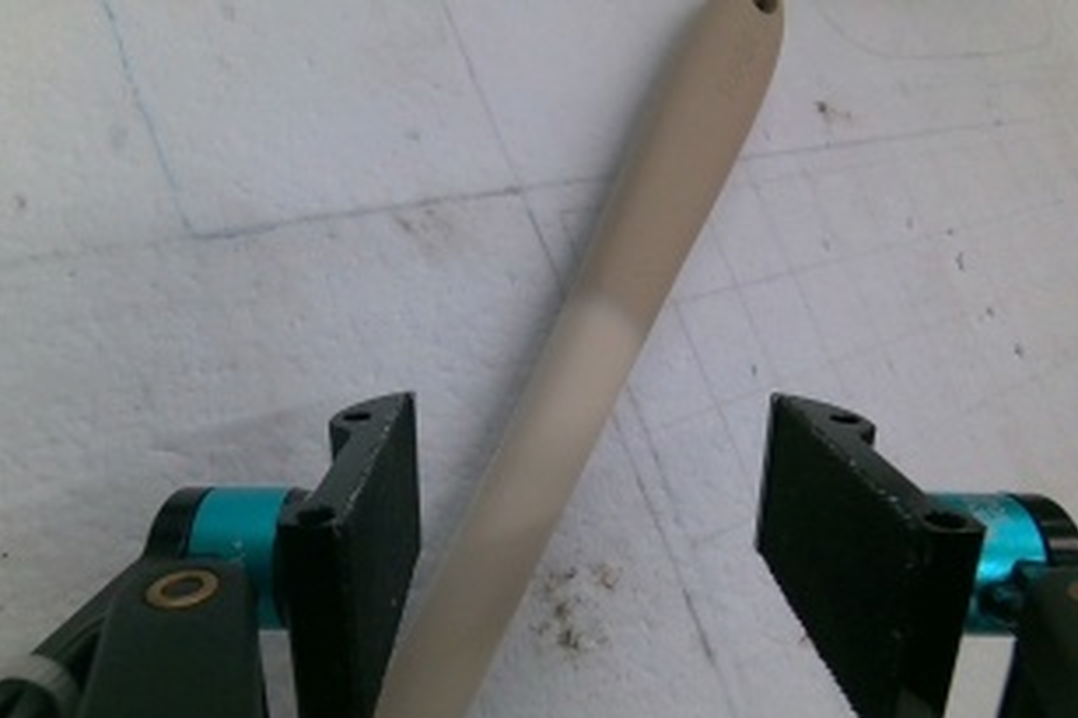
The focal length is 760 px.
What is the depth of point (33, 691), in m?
0.061
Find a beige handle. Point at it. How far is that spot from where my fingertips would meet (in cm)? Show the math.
Where the fingertips would meet: pixel (583, 470), depth ≈ 11.4 cm
Beige handle: pixel (670, 183), depth ≈ 15.9 cm
Ahead = object depth − fingertip depth = 15.9 − 11.4 = 4.5 cm
Right of the fingertips ≈ 2.2 cm
Down from the fingertips ≈ -5.7 cm
Distance = √(ahead² + right² + down²) = √(4.5² + 2.2² + (-5.7)²) = 7.6 cm
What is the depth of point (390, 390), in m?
0.129
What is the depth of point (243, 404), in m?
0.118
